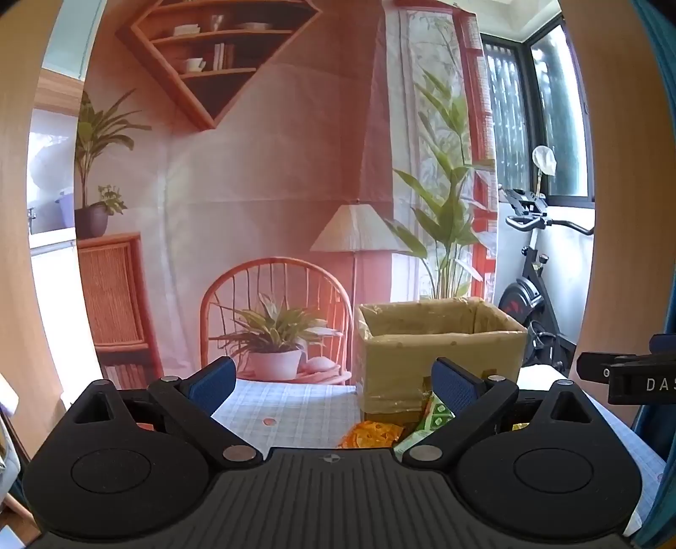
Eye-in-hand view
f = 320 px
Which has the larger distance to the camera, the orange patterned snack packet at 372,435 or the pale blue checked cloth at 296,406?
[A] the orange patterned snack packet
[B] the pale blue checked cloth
B
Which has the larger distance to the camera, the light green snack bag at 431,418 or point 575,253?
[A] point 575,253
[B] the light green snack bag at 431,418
A
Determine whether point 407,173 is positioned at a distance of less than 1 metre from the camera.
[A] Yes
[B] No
A
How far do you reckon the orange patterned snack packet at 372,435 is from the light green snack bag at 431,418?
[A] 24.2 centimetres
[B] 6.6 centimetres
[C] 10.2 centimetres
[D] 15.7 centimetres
C
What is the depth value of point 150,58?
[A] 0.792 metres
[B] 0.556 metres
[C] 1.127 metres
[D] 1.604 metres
B
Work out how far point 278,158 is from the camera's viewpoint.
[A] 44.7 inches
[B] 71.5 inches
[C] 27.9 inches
C
